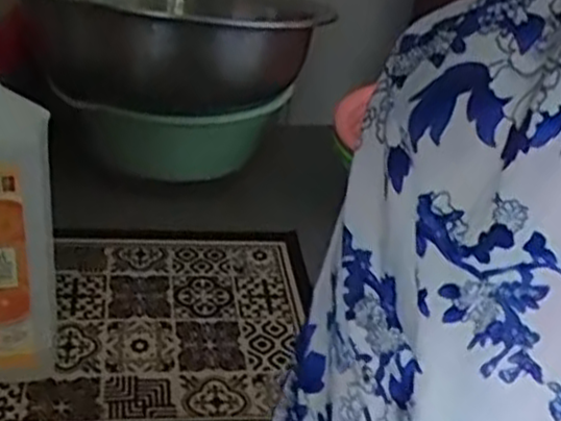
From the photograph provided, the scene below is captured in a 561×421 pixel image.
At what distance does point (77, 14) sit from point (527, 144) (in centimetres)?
45.9

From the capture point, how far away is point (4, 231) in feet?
1.801

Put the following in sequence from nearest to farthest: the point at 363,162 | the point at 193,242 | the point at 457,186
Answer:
1. the point at 457,186
2. the point at 363,162
3. the point at 193,242

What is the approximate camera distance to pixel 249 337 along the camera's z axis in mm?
703

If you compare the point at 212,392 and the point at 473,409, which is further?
the point at 212,392

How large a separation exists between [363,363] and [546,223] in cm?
7.4

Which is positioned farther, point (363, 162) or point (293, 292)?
point (293, 292)

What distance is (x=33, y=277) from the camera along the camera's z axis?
1.878ft

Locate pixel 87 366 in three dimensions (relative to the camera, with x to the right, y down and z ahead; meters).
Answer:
(-0.160, 0.129, 0.651)

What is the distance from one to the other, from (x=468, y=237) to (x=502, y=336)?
1.35 inches

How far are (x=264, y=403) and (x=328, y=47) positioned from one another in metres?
0.529

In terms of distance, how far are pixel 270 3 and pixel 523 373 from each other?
697 mm

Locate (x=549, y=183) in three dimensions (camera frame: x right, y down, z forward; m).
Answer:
(0.072, -0.007, 0.219)

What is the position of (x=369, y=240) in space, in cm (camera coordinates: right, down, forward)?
(2.8, 1.0, 25.7)

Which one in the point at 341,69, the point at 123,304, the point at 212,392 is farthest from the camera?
the point at 341,69

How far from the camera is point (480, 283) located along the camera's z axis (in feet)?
0.704

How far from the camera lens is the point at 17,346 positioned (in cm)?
59.5

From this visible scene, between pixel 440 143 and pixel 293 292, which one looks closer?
pixel 440 143

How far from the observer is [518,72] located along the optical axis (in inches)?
8.86

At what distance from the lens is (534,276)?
22.5 cm

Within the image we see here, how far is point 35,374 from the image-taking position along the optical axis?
2.045 feet

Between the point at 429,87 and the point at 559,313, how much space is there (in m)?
0.074

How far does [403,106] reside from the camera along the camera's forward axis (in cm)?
24.1
